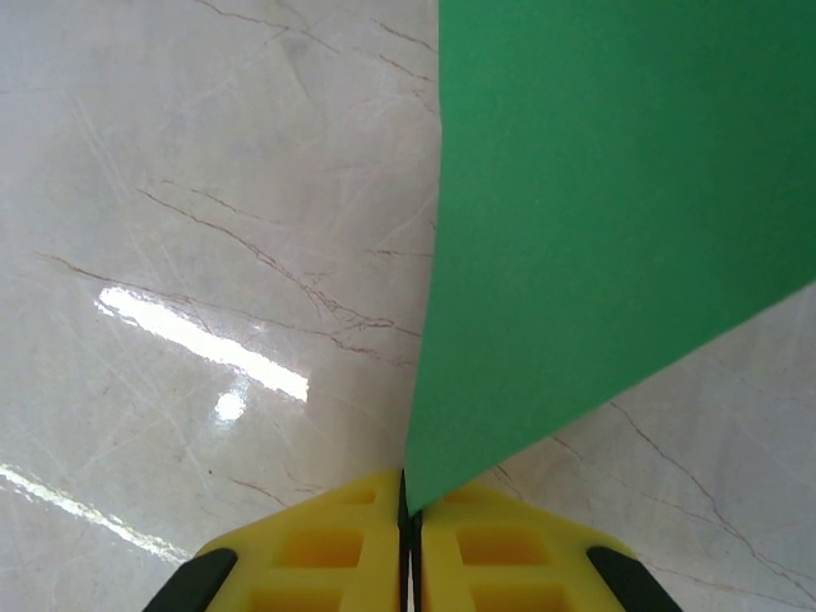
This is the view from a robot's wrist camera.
Relative to the gripper, where exactly is the green sheet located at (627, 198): left/right, above/below, ahead/behind? Right 31 mm, then up 55 mm, then forward 4 mm.
